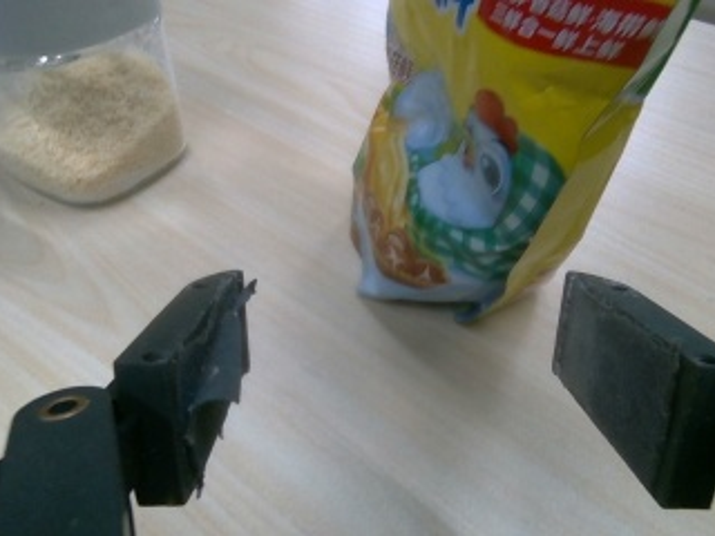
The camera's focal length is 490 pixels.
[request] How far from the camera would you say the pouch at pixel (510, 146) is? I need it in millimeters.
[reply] 112 mm
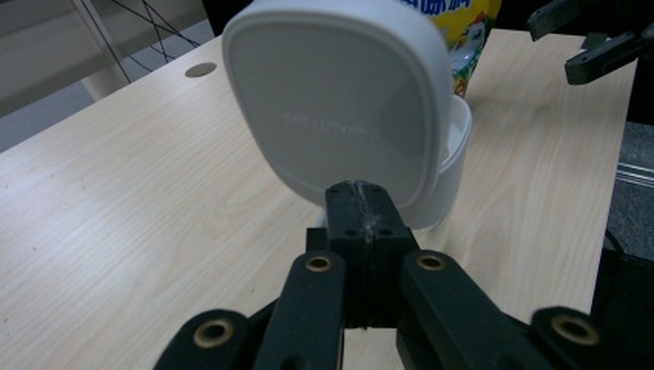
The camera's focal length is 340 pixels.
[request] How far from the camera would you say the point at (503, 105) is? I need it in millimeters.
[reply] 342 mm
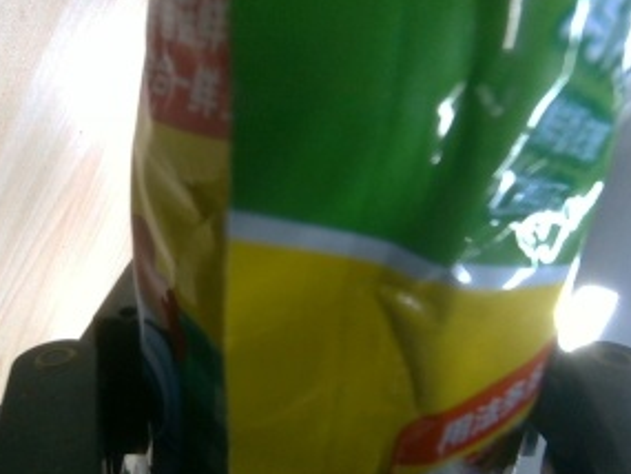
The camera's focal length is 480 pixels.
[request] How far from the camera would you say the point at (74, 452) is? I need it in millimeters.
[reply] 52 mm
